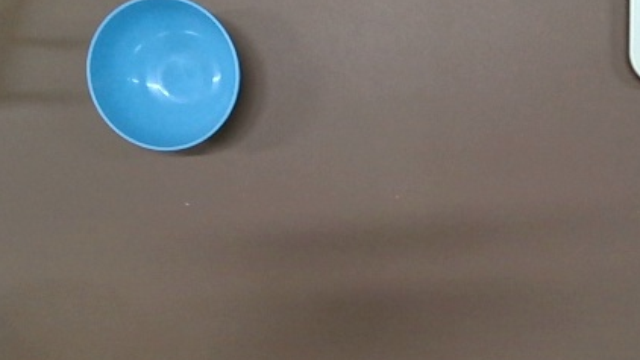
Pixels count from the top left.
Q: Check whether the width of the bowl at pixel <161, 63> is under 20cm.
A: Yes
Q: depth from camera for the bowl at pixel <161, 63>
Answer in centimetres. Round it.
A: Depth: 54cm.
